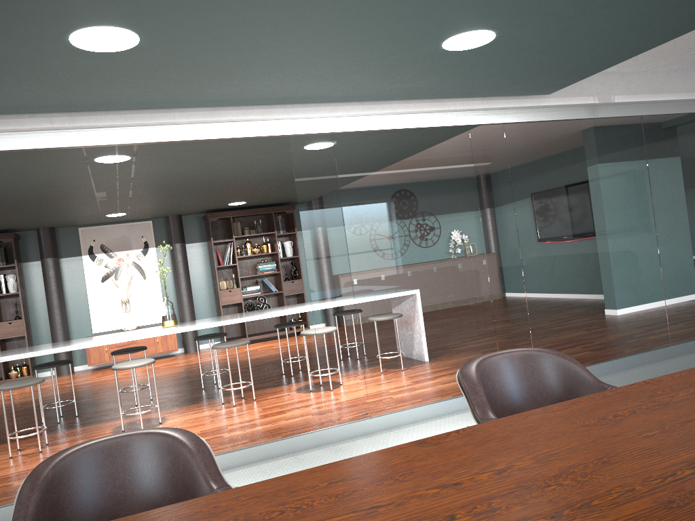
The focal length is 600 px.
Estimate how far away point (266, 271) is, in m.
9.181
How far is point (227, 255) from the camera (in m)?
8.923
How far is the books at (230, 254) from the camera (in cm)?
899.1
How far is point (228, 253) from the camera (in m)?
8.939
